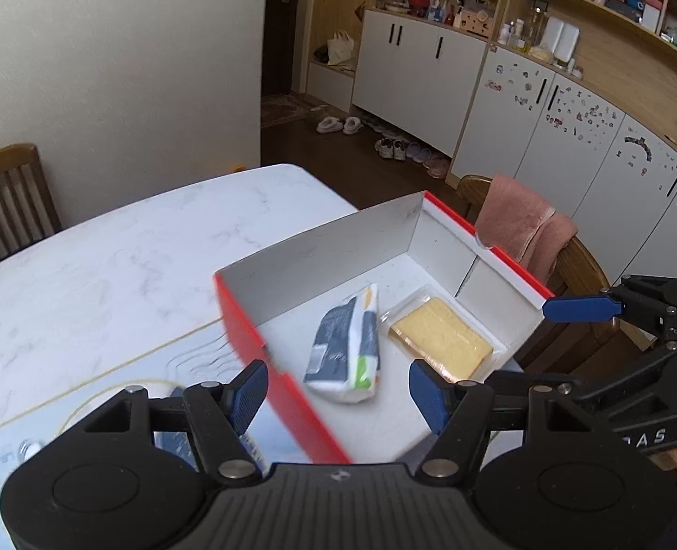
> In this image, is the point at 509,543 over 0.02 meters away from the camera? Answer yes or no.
yes
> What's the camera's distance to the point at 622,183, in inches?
48.2 inches
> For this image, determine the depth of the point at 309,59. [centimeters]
264.8 centimeters
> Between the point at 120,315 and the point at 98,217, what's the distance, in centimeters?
23.0 centimeters
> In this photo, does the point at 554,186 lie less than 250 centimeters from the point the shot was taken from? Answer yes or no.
yes
